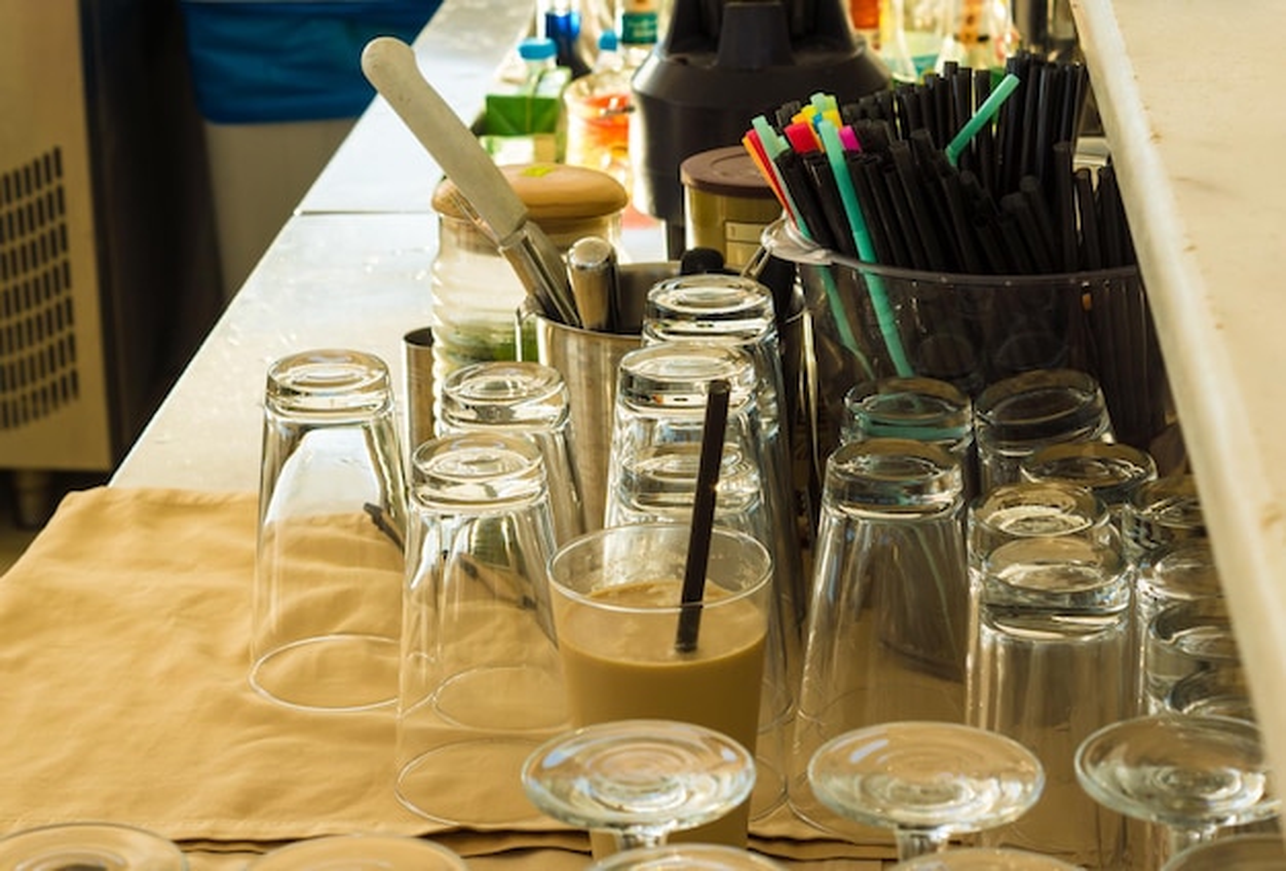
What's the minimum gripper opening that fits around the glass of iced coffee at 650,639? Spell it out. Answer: Eight centimetres
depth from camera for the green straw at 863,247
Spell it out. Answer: One hundred thirty-two centimetres
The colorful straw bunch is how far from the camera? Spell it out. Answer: One hundred thirty centimetres
